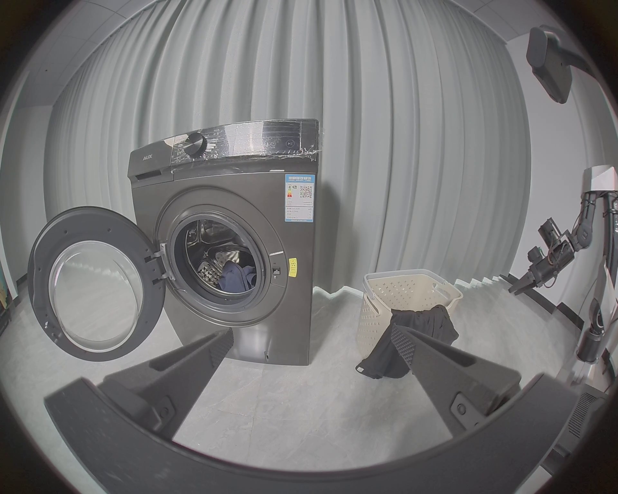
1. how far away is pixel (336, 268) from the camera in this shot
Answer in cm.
102.8 centimeters.
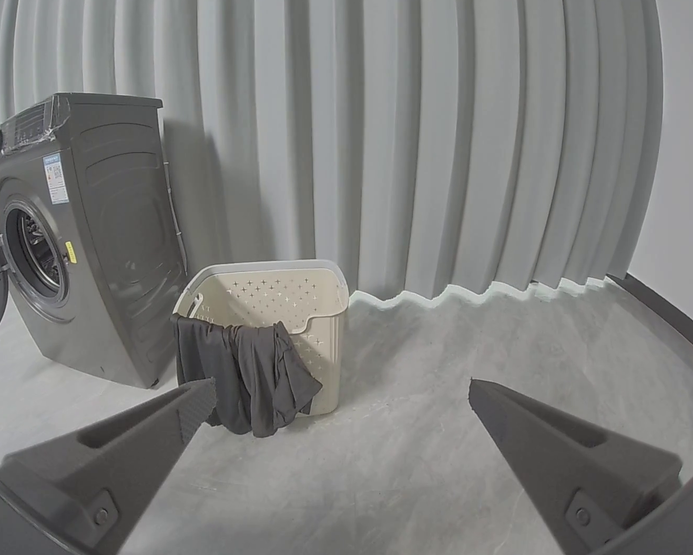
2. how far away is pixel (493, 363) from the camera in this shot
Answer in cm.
85.6 centimeters.
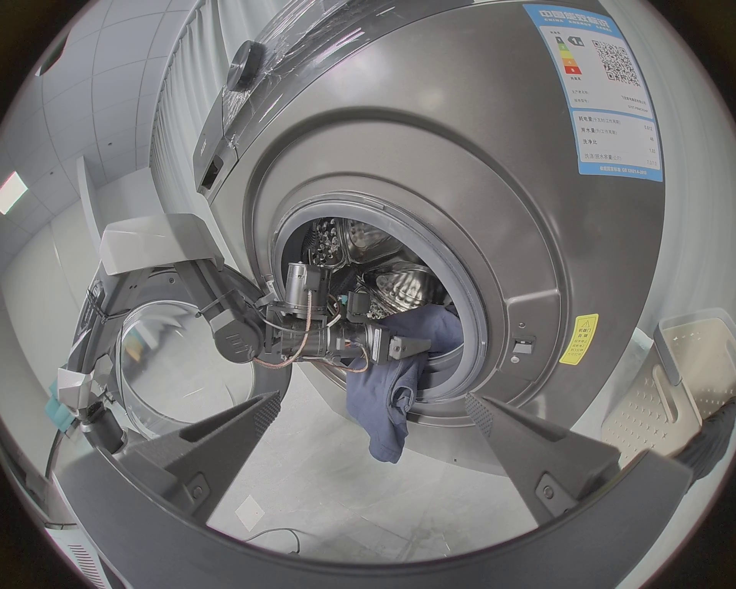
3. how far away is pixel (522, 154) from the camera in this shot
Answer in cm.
8.0 centimeters.
